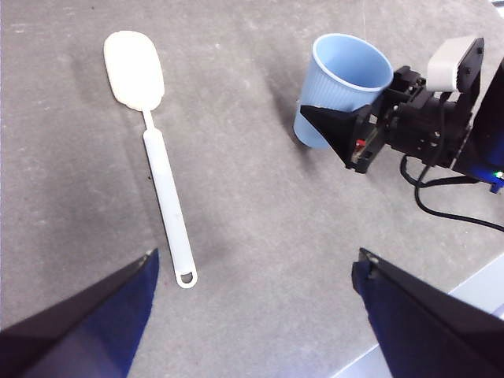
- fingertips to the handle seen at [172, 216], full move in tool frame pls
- 8.3 cm left, 7.3 cm down, 19.9 cm forward.
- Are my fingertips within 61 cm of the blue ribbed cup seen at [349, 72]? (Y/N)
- Y.
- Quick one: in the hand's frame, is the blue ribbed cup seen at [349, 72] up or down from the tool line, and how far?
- 5.4 cm up.
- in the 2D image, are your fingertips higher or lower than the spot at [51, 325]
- Higher.
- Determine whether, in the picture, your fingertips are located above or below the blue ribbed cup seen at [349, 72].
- Below.
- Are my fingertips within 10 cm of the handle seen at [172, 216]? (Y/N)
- N.
